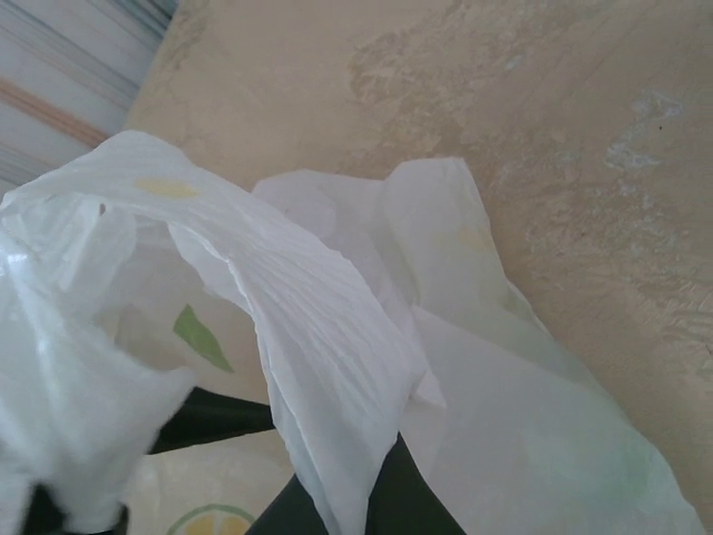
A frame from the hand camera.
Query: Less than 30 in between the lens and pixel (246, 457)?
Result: Yes
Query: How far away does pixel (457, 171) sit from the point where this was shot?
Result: Approx. 35.0 cm
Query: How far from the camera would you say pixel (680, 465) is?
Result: Approx. 22.7 cm
